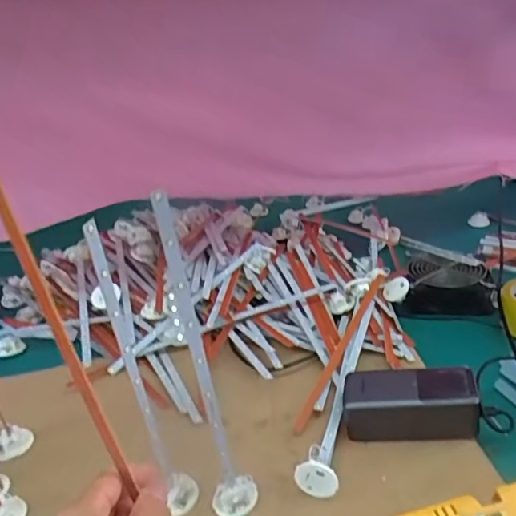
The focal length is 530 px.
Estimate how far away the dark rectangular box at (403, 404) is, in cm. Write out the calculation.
Edge pixels: (343, 407), (479, 402)
Physical size: about 13.6 cm
Size in the image = sqrt((479 - 343)^2 + (407 - 402)^2) = 136 px
Depth = focal length * physical size / size in the image = 530 * 13.6 / 136 = 53.0 cm
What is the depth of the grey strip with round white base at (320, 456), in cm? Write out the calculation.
Edge pixels: (373, 301), (333, 496)
Physical size: about 22.0 cm
Size in the image = sqrt((373 - 333)^2 + (496 - 301)^2) = 199 px
Depth = focal length * physical size / size in the image = 530 * 22.0 / 199 = 58.6 cm
